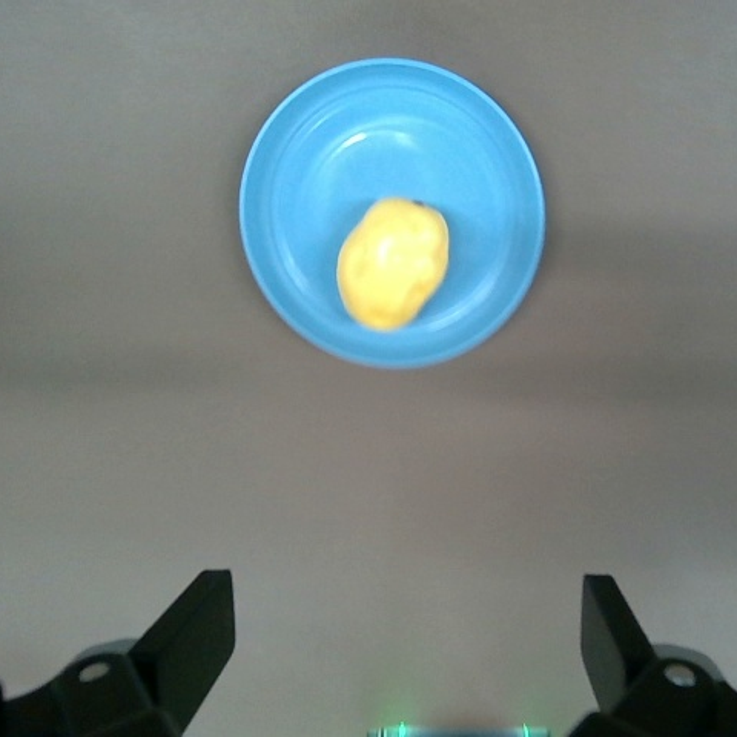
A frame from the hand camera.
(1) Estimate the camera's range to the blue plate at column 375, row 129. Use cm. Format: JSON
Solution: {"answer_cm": 38.4}
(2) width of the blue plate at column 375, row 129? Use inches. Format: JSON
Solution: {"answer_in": 7.9}
